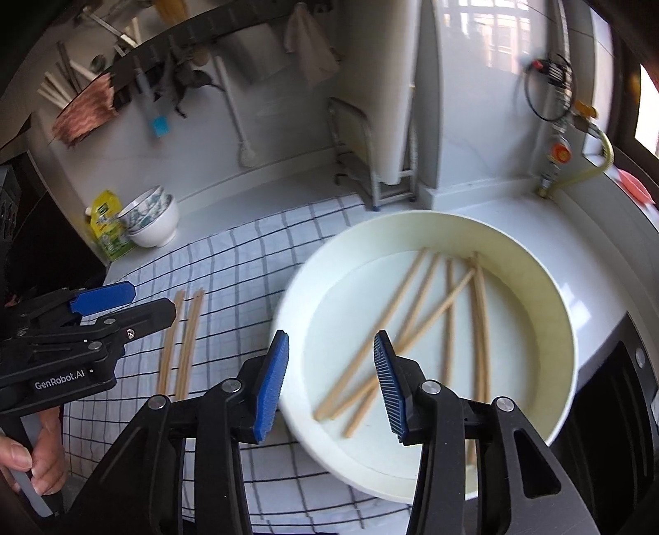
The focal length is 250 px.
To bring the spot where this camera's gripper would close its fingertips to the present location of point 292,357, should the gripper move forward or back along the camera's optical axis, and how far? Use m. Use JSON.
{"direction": "forward", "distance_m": 0.106}

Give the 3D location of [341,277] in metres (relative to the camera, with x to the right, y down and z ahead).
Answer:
(0.012, -0.004, 0.303)

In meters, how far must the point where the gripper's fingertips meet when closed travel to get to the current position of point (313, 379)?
0.12

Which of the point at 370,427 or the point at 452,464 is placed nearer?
the point at 452,464

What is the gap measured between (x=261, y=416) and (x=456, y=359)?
215 mm

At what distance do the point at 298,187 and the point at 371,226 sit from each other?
11.25 inches

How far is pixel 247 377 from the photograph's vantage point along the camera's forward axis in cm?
8.2

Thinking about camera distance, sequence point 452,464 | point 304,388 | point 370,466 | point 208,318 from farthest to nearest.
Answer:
point 208,318, point 304,388, point 370,466, point 452,464

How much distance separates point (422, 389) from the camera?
0.07 metres

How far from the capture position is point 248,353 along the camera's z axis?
290 mm

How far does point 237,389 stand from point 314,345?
18.9 centimetres

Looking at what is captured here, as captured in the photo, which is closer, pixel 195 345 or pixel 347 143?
pixel 195 345

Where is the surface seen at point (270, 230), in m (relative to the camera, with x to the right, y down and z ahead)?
(-0.098, -0.081, 0.399)

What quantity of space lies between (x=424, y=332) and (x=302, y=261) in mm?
203

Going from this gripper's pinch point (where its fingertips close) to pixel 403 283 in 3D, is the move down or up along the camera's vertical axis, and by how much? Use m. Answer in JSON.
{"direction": "up", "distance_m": 0.033}

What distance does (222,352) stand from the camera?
296mm

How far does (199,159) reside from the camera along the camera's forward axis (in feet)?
1.51

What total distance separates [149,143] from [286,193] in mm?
346

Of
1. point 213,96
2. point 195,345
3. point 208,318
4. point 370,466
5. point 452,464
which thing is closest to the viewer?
point 452,464

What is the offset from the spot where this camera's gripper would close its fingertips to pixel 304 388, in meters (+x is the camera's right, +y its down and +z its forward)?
(-0.027, 0.068, 0.100)

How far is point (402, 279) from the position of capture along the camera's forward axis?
0.950ft

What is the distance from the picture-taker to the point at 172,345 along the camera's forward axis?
309 mm

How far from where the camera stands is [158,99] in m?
0.29

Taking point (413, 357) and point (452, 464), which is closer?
point (452, 464)

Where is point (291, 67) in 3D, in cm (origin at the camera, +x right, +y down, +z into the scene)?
(-7.6, -41.8, 36.0)

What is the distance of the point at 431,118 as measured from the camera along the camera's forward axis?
28.4 cm

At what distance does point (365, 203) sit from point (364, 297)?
20.8cm
